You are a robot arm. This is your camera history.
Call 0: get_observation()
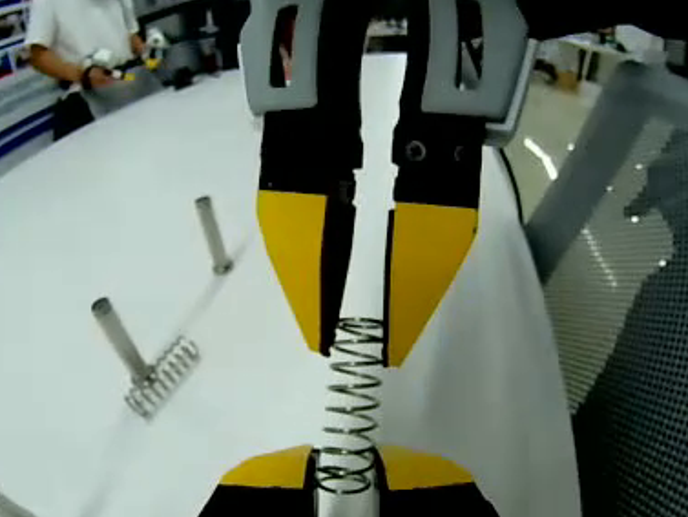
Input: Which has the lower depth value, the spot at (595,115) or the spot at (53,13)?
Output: That would be the spot at (595,115).
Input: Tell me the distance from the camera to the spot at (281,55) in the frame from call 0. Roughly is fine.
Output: The spot at (281,55) in the frame from call 0 sits about 0.10 m away.
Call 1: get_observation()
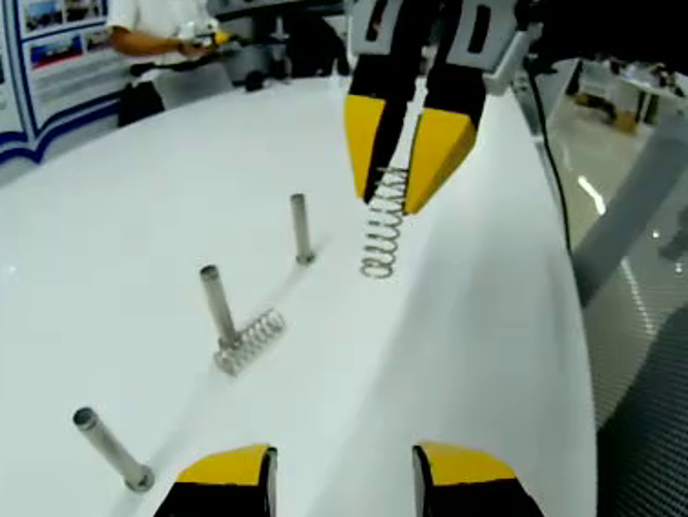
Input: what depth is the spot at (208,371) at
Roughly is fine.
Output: 0.22 m, roughly.
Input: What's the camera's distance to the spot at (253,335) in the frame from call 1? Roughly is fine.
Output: The camera is 0.25 m from the spot at (253,335) in the frame from call 1.
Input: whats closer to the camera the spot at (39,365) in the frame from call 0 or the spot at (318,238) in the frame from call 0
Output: The spot at (318,238) in the frame from call 0 is nearer.
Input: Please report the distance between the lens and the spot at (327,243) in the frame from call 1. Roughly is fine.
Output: Depth: 0.35 m.
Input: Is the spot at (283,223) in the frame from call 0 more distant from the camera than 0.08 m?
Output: Yes
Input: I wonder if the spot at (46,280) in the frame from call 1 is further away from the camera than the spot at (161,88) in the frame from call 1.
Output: No
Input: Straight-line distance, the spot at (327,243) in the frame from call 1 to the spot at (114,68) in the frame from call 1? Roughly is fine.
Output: Looks like 2.52 m.
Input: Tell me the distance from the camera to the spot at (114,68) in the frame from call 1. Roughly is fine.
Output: It's about 1.98 m away.
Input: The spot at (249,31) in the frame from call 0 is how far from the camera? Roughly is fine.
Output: Approximately 0.10 m.
